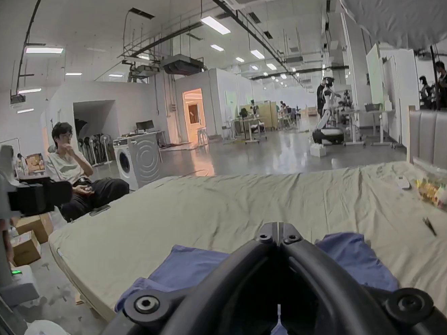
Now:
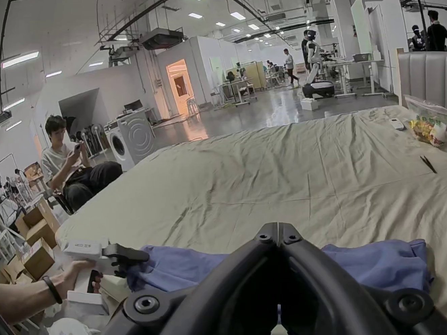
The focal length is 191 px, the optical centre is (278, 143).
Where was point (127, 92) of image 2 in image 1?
[141, 111]
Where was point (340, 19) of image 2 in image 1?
[354, 67]
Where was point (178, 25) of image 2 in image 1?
[200, 54]
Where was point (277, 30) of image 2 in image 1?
[293, 72]
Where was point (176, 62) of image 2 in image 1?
[192, 90]
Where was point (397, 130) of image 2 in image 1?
[402, 190]
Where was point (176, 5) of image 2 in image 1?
[200, 35]
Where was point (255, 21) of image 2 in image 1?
[273, 61]
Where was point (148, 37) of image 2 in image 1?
[169, 61]
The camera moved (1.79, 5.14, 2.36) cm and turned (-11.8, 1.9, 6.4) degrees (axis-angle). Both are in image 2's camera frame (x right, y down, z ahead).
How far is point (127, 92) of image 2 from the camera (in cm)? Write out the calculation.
In image 1: (141, 111)
Lens distortion: too large to triangulate
Depth ≈ 576.8 cm
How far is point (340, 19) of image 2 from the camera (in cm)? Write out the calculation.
In image 1: (354, 67)
Lens distortion: too large to triangulate
Depth ≈ 481.3 cm
